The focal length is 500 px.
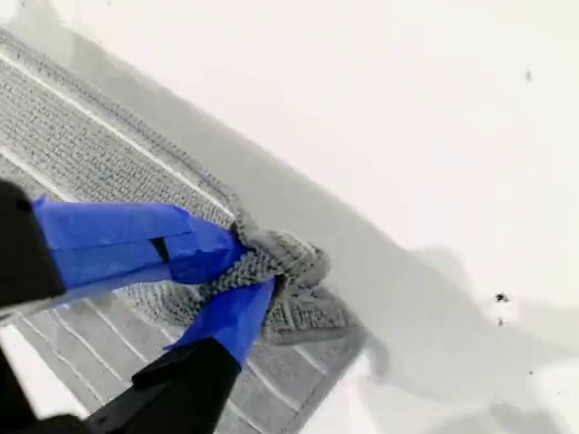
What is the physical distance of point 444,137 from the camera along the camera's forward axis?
0.575 ft

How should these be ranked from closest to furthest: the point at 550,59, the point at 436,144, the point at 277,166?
the point at 550,59 → the point at 436,144 → the point at 277,166

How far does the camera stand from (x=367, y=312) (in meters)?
0.207

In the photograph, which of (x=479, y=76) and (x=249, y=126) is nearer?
(x=479, y=76)

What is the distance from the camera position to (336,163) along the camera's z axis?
19.9cm

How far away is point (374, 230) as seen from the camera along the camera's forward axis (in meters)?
0.197

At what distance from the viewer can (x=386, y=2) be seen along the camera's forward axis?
0.575ft

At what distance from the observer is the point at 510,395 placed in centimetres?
18.5

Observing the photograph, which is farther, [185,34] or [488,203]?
[185,34]

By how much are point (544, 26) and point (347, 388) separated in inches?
6.27

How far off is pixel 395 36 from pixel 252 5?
0.061 meters

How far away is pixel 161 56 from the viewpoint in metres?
0.230

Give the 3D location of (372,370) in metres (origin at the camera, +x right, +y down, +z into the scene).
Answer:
(0.035, 0.065, 0.213)

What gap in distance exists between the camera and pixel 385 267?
19.8 cm

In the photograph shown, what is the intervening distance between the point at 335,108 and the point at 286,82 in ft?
0.079

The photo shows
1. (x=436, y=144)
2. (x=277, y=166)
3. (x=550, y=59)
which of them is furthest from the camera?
(x=277, y=166)

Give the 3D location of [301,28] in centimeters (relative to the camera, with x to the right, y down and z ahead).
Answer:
(0.5, -7.2, 19.3)

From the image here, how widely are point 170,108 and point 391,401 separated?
0.534 feet

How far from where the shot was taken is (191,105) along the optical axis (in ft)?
0.752

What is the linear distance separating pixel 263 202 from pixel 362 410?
0.330 ft

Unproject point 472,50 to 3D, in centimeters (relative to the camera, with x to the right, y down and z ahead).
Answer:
(6.0, -5.4, 16.4)

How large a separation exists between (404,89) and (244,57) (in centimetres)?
6.9

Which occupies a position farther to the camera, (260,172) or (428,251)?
(260,172)
